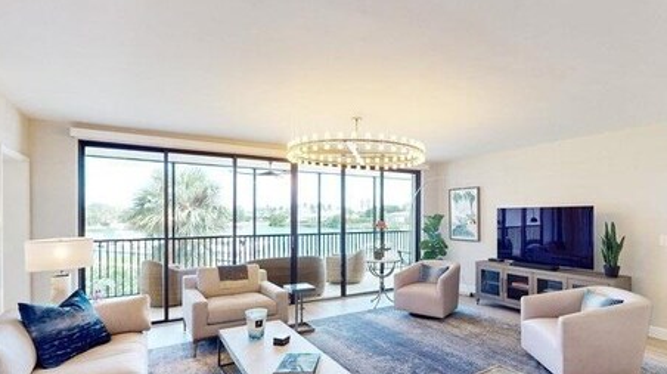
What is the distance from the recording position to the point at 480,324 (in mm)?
4291

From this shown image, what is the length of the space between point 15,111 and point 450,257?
6.07 meters

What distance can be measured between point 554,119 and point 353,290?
4016 millimetres

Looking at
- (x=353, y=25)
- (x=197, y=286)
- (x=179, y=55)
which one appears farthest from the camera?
(x=197, y=286)

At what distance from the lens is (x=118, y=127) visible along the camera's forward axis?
464 cm

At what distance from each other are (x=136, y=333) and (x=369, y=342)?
84.3 inches

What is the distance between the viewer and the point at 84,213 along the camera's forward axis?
4.68 meters

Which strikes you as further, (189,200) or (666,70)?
(189,200)

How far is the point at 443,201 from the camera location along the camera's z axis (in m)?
6.75

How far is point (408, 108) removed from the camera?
137 inches

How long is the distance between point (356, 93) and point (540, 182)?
3.43 metres

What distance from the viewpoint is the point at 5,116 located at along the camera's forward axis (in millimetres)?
3660

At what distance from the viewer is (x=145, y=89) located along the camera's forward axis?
3276 mm

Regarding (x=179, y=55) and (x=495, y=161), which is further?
(x=495, y=161)

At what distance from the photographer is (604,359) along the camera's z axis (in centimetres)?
261

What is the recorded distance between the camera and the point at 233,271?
4410 millimetres

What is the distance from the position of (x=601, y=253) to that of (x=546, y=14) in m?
3.68

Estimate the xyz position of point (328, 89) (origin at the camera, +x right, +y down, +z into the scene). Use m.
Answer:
(-0.02, -0.76, 3.05)

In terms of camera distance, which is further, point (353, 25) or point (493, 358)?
point (493, 358)

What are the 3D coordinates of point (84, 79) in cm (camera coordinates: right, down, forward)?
(-184, -79, 310)

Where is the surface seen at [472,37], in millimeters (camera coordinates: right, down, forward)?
(806, -843, 2131)

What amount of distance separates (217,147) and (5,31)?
2.71 m

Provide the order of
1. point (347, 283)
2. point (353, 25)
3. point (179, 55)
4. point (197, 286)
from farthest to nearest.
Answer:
point (347, 283)
point (197, 286)
point (179, 55)
point (353, 25)
